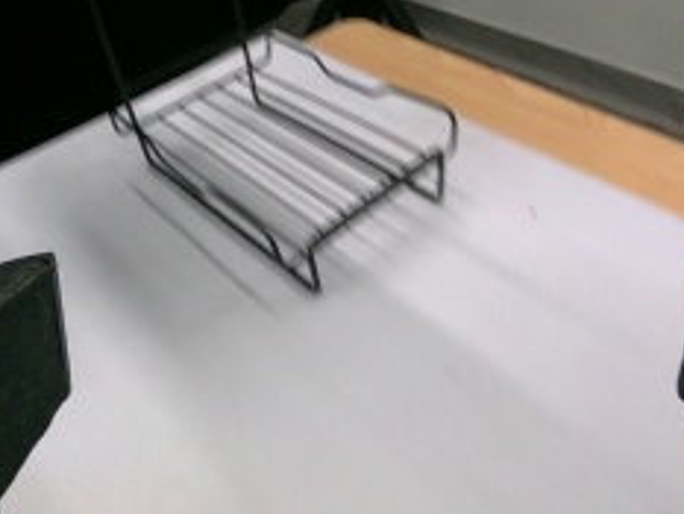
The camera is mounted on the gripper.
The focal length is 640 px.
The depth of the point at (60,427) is 12.5 inches.
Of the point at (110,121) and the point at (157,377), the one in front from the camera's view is the point at (157,377).
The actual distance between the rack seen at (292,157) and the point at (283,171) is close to 0.7 inches.
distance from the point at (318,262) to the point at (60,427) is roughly 6.5 inches
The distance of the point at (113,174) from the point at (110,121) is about 3.1 inches.
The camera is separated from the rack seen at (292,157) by 18.1 inches.
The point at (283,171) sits 17.7 inches from the camera.
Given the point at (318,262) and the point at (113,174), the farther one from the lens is the point at (113,174).
